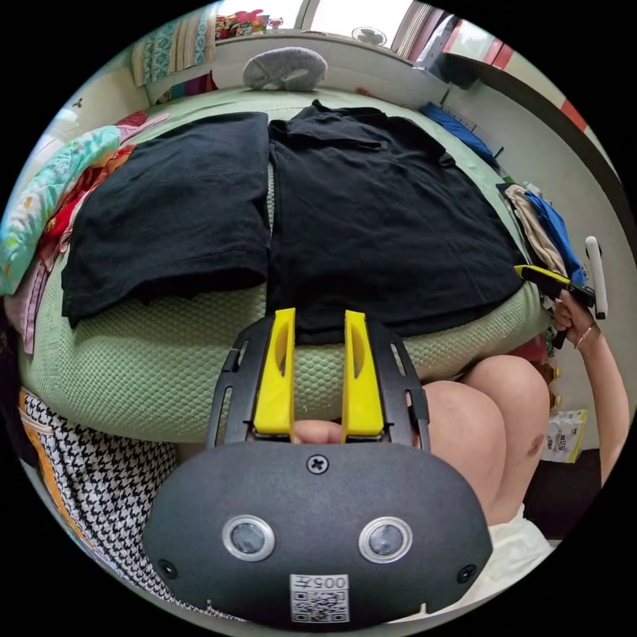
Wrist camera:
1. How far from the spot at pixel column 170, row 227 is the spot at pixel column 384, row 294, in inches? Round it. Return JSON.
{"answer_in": 9}
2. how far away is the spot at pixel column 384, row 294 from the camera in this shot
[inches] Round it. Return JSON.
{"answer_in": 7}
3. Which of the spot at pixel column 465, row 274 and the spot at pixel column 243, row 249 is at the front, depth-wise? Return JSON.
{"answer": "spot at pixel column 243, row 249"}
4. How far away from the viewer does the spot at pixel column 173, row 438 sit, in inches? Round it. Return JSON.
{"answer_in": 6}
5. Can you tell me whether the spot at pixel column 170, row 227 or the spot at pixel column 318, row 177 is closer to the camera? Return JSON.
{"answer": "spot at pixel column 170, row 227"}
